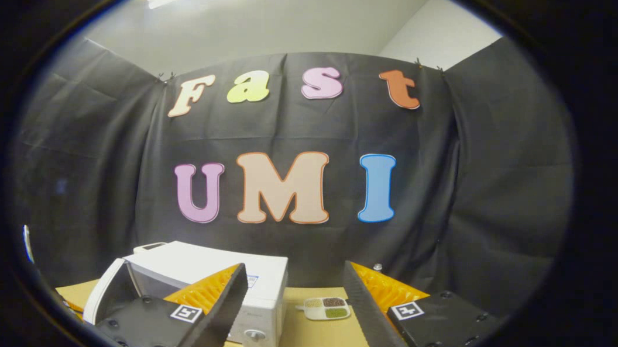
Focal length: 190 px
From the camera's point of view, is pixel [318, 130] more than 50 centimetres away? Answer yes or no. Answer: yes
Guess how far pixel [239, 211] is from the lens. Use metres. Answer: ~0.71 metres
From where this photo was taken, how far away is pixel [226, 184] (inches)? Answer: ~29 inches
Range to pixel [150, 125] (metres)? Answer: ~0.77 metres
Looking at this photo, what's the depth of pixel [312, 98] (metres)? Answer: ~0.77 metres
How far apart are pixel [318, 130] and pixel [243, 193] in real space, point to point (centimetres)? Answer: ~42 centimetres
